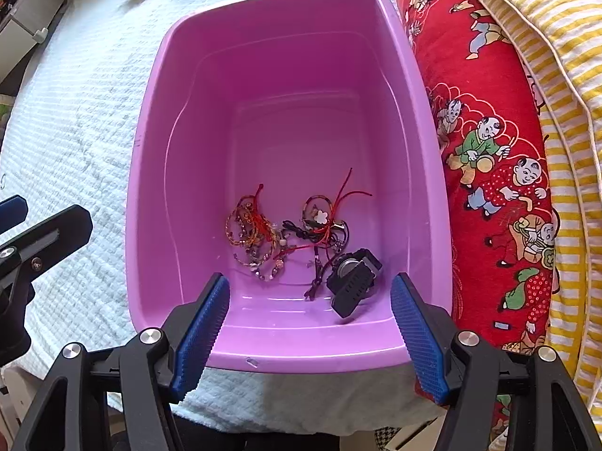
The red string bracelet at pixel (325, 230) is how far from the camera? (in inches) about 14.6 inches
